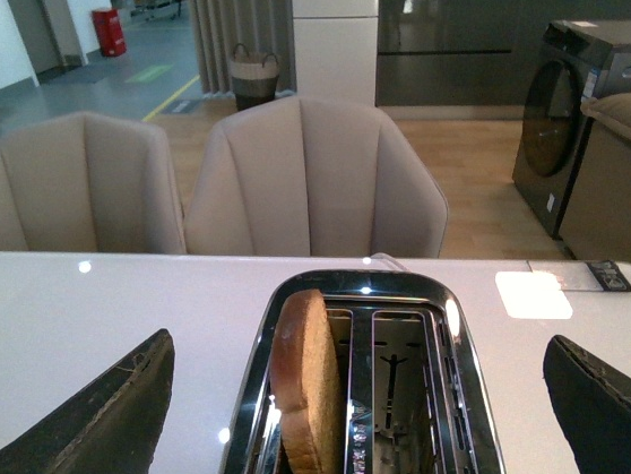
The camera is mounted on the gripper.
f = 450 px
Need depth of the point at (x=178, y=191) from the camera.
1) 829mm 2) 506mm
1) 829mm
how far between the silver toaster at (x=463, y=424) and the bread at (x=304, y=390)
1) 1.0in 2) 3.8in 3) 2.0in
2) 3.8in
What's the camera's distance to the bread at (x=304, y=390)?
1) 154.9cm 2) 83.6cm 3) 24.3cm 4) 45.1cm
3) 24.3cm
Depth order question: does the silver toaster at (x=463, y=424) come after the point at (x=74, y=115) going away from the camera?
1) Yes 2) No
2) No
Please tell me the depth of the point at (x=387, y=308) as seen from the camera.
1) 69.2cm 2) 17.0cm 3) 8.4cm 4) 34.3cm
4) 34.3cm
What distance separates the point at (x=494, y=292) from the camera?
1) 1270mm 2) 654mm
2) 654mm
